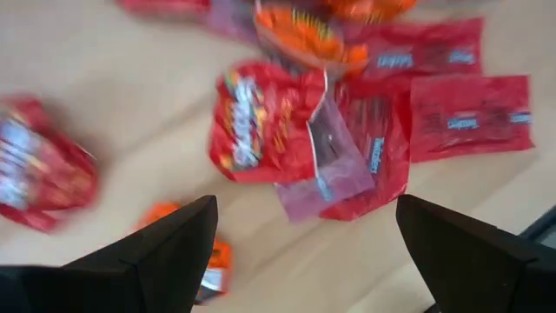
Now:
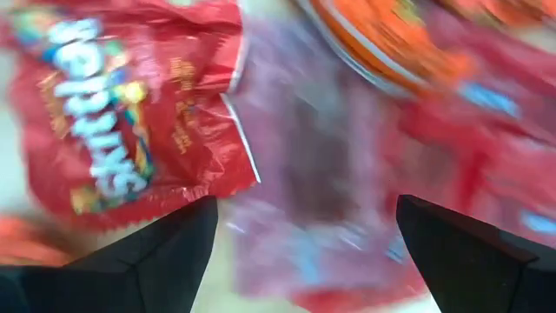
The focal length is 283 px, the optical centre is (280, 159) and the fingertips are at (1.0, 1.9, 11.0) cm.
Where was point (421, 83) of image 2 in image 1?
[348, 66]
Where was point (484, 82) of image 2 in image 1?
[387, 51]
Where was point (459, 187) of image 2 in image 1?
[396, 117]
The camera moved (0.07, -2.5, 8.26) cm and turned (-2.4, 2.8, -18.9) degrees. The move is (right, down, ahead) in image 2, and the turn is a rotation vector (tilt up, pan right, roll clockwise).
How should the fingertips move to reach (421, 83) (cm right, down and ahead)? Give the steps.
Match in image 1: (348, 66)
Lens distortion: small
Corrected for the turn = (348, 66) rotated by (2.4, -2.8, 18.9) degrees = (363, 79)
Parallax in x = 363 - 421 = -58 px
Pixels from centre = 363 - 280 = 83 px
Depth = (focal length * move right - pixels from centre * move ahead) / parallax = (283 * 0.07 - 83 * 8.26) / (-58) = (19.81 - 685.58) / (-58) = -665.77 / (-58) = 11.5 cm
Right of the camera = (x - centre x) * depth / focal length = (421 - 280) * 11.5 / 283 = 5.7 cm
Down from the camera = (y - centre y) * depth / focal length = (83 - 159) * 11.5 / 283 = -3.1 cm
From the fingertips = (right, down, depth) - fingertips = (5.7, -3.1, 11.5) - (1.0, 1.9, 11.0) = (4.7, -5.0, 0.5) cm
Between the fingers? no
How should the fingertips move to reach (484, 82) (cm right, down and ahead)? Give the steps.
Match in image 1: (387, 51)
Lens distortion: small
Corrected for the turn = (387, 51) rotated by (2.4, -2.8, 18.9) degrees = (404, 78)
Parallax in x = 404 - 484 = -80 px
Pixels from centre = 404 - 280 = 124 px
Depth = (focal length * move right - pixels from centre * move ahead) / parallax = (283 * 0.07 - 124 * 8.26) / (-80) = (19.81 - 1024.24) / (-80) = -1004.43 / (-80) = 12.6 cm
Right of the camera = (x - centre x) * depth / focal length = (484 - 280) * 12.6 / 283 = 9.1 cm
Down from the camera = (y - centre y) * depth / focal length = (82 - 159) * 12.6 / 283 = -3.4 cm
From the fingertips = (right, down, depth) - fingertips = (9.1, -3.4, 12.6) - (1.0, 1.9, 11.0) = (8.1, -5.3, 1.6) cm
Between the fingers? no
